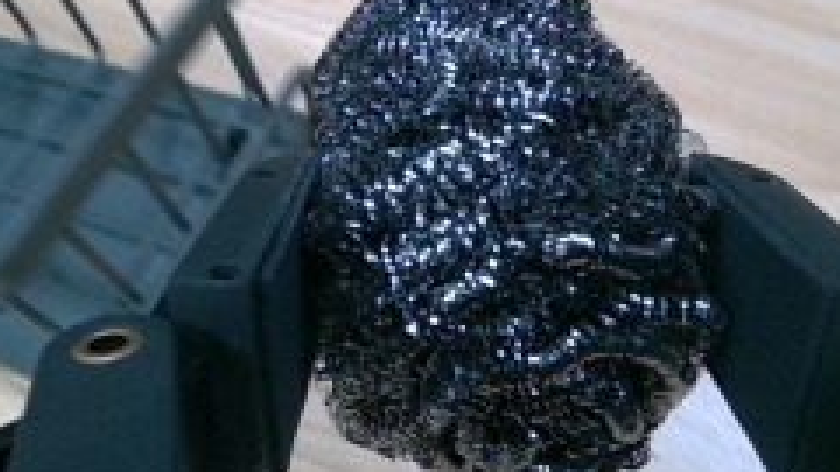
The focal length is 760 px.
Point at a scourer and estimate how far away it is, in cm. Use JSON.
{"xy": [519, 319], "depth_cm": 7.6}
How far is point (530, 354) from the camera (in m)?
0.075
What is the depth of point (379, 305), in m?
0.080
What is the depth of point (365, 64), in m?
0.096
